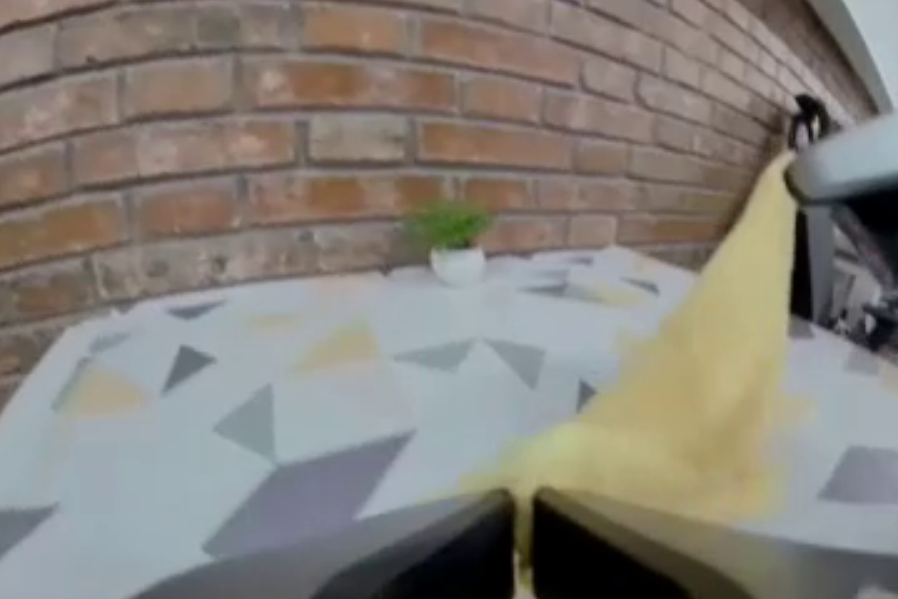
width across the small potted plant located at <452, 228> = 2.9 in
